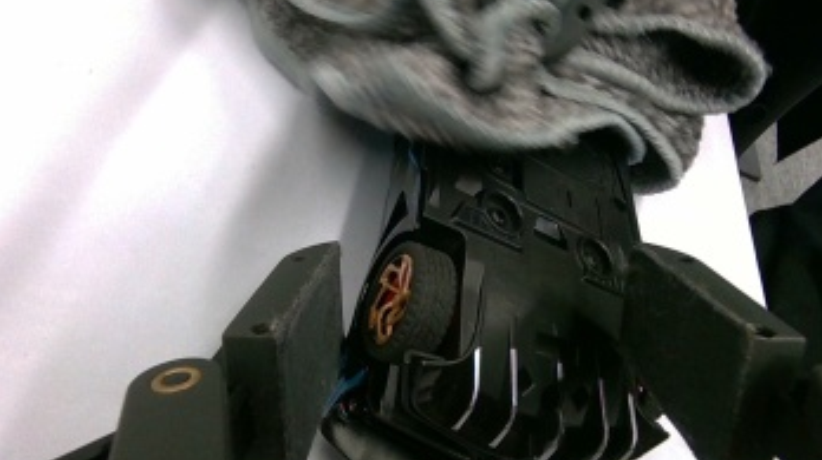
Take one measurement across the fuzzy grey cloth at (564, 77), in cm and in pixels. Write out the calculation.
Real span ≈ 13.8 cm
Edges: (286, 77), (766, 77)
Span in pixels = 766 - 286 = 480 px
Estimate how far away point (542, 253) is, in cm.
9.7
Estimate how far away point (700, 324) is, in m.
0.073
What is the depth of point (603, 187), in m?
0.122
